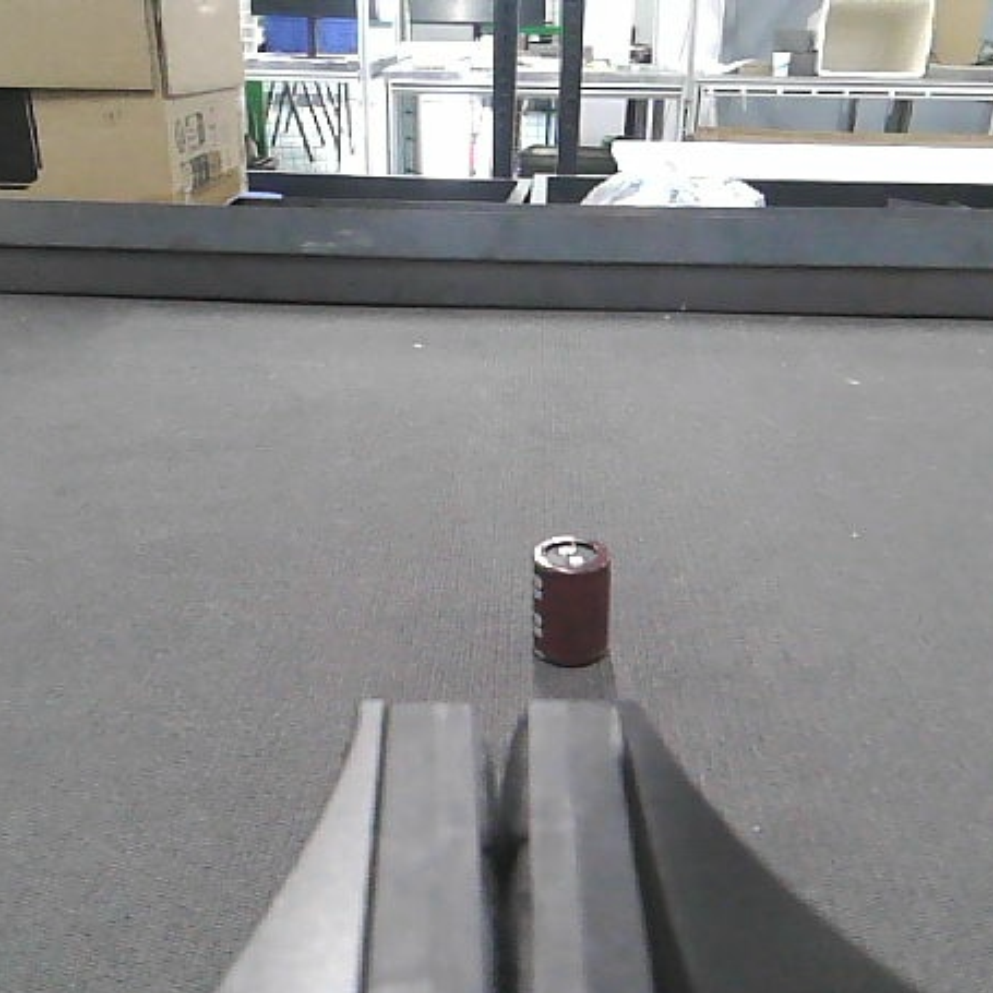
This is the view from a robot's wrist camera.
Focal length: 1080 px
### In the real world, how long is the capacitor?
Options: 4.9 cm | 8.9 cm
4.9 cm

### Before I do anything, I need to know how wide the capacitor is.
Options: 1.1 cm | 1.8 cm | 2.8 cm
2.8 cm

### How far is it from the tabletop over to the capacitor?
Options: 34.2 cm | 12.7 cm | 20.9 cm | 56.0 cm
20.9 cm

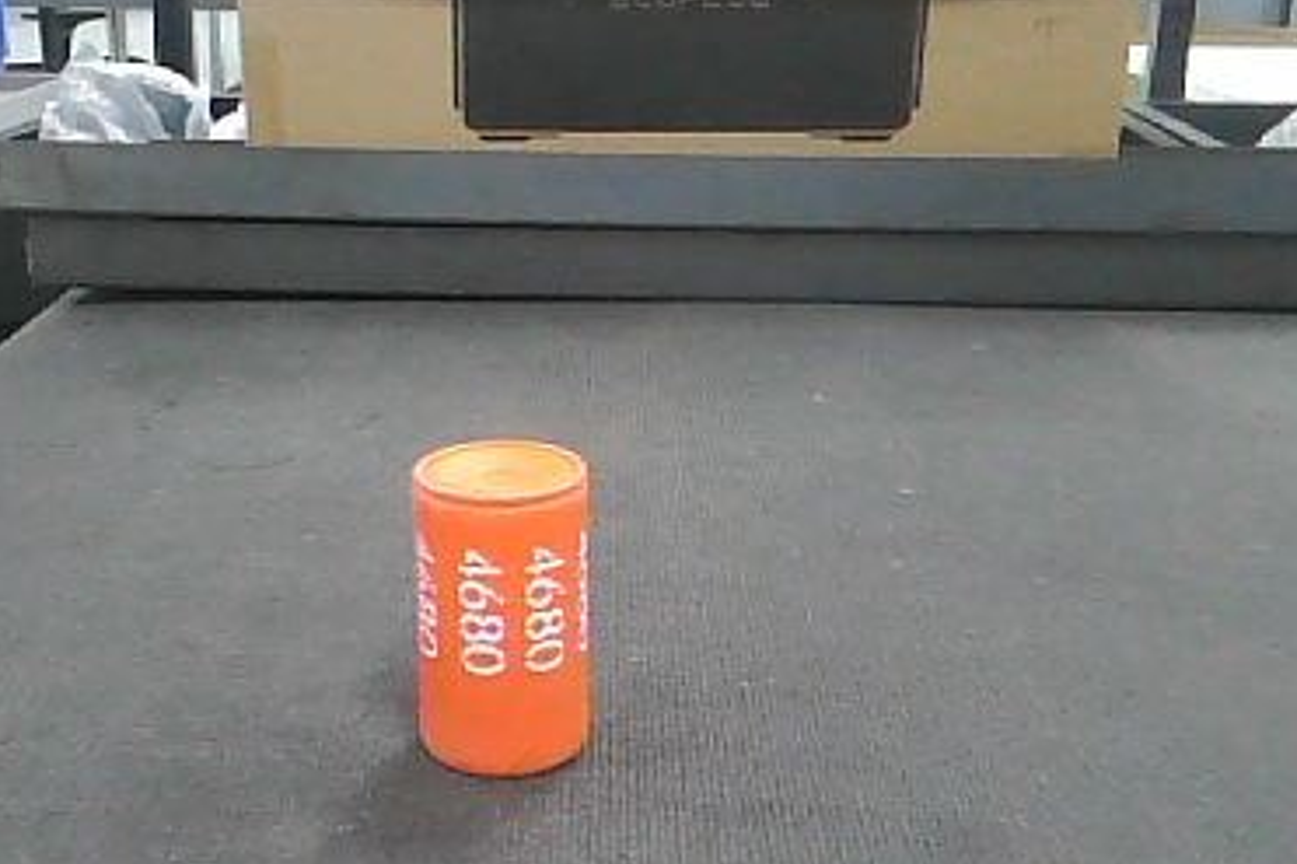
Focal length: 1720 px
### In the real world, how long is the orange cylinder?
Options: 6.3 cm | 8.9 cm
8.9 cm

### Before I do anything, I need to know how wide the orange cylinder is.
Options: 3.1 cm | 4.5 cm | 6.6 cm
4.5 cm

